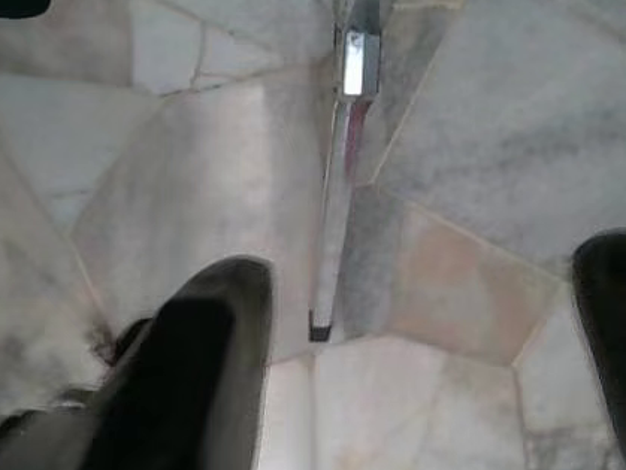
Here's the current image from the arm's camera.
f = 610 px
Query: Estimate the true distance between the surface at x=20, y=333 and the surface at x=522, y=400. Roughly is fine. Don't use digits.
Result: Twenty-two inches.
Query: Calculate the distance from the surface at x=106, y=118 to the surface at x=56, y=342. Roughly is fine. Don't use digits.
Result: Ten inches.
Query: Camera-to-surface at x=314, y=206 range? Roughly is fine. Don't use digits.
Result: Twenty-six inches.
